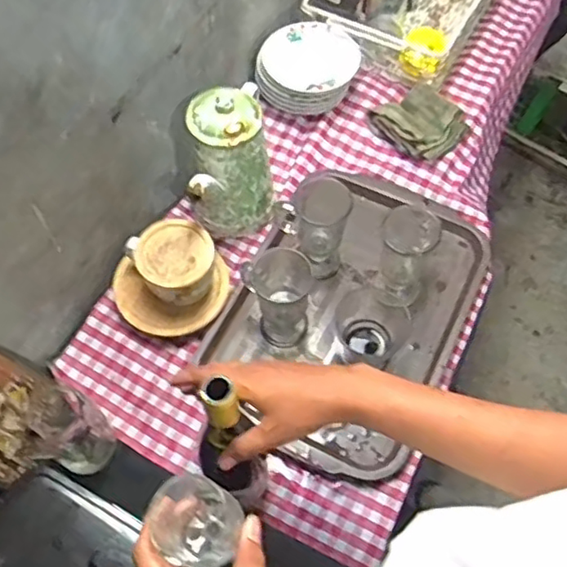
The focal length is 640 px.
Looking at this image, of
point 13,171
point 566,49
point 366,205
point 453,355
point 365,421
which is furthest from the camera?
point 566,49

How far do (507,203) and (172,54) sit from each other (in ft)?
4.57

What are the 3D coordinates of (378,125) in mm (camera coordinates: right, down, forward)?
(152, -252, 1017)

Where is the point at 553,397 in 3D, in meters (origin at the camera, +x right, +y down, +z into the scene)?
(0.702, 0.296, 1.650)

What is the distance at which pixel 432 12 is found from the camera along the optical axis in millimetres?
1168

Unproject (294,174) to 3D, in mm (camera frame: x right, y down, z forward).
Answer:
(18, -173, 1011)

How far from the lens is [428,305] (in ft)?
2.99

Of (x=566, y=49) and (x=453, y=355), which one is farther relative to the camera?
(x=566, y=49)

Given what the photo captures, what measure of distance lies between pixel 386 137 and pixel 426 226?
8.71 inches

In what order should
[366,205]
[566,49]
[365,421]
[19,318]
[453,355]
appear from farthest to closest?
[566,49], [366,205], [453,355], [19,318], [365,421]

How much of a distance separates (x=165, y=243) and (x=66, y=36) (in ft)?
0.92

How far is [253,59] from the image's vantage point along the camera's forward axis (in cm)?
104.0

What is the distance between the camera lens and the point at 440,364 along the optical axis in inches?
34.44

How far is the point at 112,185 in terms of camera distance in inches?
33.13

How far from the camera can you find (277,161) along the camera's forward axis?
40.62 inches

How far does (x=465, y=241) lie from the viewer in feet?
3.15

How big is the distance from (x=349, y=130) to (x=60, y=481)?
71.1cm

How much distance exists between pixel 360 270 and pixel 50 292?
44.2 cm

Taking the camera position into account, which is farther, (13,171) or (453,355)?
(453,355)

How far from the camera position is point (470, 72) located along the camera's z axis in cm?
109.1

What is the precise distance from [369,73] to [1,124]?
66.6 centimetres

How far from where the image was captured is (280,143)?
3.433 feet

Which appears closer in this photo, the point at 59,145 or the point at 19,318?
the point at 59,145
